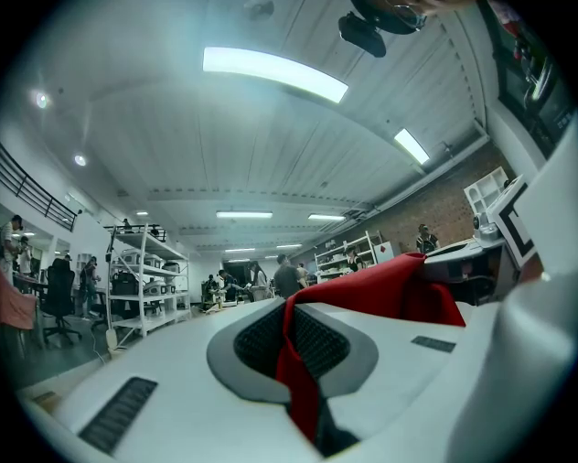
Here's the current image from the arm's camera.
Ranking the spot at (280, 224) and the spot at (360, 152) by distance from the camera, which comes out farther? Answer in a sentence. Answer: It's the spot at (280, 224).
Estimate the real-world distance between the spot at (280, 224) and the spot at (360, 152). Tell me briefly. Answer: Looks like 3.31 m.
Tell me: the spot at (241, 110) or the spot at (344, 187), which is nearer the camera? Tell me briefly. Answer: The spot at (241, 110), I think.
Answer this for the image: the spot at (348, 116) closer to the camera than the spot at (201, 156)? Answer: yes
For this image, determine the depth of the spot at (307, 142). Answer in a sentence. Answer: The depth is 1.83 m.
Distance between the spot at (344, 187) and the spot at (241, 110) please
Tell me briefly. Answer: approx 2.71 m
